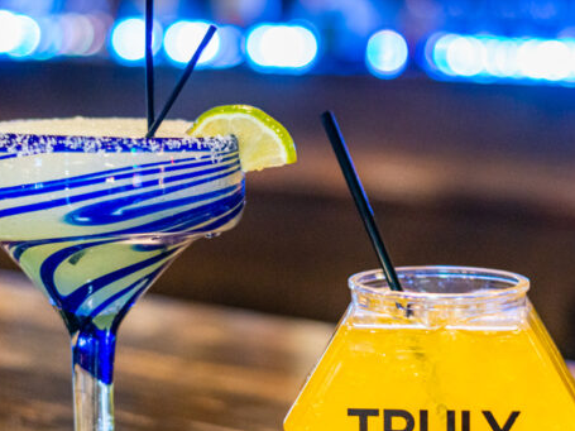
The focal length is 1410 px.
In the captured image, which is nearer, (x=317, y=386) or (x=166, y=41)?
(x=317, y=386)

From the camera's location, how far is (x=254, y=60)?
12.3ft

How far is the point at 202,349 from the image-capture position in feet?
4.50

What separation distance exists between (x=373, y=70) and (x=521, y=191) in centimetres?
50

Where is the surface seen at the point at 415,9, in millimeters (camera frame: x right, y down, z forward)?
(331, -534, 3635)

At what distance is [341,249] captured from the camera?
11.4ft

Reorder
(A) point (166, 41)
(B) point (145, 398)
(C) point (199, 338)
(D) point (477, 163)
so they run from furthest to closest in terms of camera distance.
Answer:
1. (A) point (166, 41)
2. (D) point (477, 163)
3. (C) point (199, 338)
4. (B) point (145, 398)

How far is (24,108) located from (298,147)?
3.04 ft

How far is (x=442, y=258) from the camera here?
3.30 m

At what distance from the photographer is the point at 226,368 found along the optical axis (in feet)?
4.24

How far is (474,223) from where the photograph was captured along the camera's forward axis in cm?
327

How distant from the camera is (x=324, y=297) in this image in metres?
3.51

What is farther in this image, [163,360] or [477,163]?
[477,163]

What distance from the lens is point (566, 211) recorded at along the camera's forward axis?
3127 mm

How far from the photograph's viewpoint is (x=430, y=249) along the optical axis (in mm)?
3326

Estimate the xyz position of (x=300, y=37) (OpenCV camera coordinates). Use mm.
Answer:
(34, -472, 3728)

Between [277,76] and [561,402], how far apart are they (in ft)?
9.00

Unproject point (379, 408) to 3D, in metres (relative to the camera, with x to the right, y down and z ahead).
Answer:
(0.05, 0.11, 0.80)

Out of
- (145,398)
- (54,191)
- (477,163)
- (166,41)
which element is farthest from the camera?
(166,41)

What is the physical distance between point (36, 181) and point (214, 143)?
0.10 meters

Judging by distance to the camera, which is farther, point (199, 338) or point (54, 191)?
point (199, 338)

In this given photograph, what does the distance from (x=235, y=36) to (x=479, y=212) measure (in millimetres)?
924

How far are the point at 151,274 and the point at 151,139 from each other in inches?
4.2
